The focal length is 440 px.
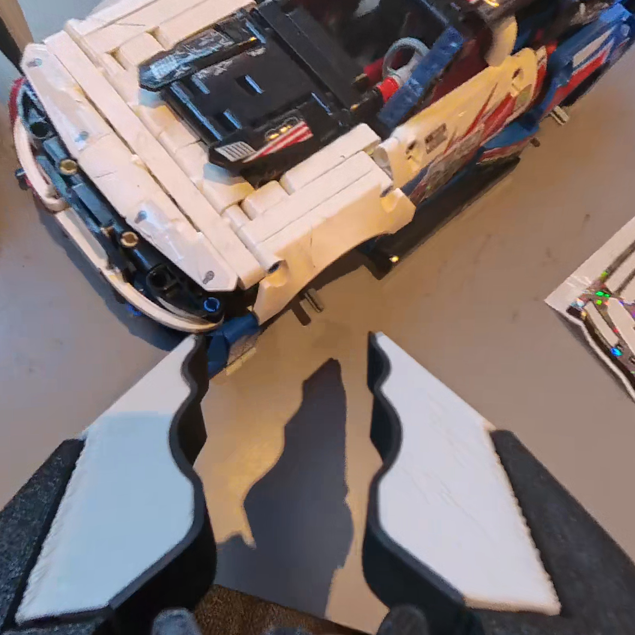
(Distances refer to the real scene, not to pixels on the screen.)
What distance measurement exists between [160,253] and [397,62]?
109mm

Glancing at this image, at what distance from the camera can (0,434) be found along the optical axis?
0.471 ft

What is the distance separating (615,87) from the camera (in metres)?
0.286

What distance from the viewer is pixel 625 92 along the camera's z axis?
0.286m

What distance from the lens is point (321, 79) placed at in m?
0.162

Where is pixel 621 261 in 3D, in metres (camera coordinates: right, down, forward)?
(0.150, -0.025, 0.238)

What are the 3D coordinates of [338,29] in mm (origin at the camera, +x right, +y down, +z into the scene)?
(6, -107, 188)

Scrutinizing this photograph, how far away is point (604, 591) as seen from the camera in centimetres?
6.1

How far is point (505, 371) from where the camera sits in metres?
0.201

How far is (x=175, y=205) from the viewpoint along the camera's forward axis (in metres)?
0.140

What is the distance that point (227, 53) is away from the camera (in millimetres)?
158

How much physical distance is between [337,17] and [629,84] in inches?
7.86

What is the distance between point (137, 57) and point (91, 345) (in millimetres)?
99

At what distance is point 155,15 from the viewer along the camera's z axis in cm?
16.3

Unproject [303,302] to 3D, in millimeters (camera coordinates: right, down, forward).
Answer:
(-8, -4, 191)

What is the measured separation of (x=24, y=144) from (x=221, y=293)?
0.085 m
